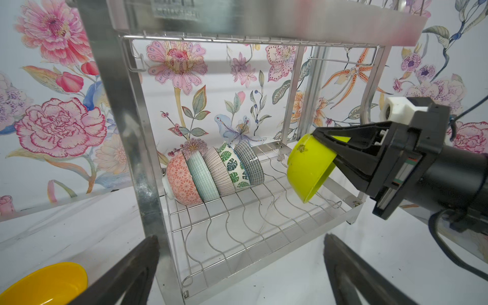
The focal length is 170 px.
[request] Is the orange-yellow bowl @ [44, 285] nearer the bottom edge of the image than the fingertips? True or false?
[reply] True.
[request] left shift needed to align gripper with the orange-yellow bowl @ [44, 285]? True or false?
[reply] True.
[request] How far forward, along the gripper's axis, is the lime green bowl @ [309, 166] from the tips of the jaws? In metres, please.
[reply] 0.119 metres.
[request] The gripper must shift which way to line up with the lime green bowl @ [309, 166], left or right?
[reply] Right.
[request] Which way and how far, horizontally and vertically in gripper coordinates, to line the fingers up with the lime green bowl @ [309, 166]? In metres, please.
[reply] Right 0.086 metres and down 0.027 metres.
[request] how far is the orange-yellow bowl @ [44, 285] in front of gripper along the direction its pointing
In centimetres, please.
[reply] 7.8 centimetres.
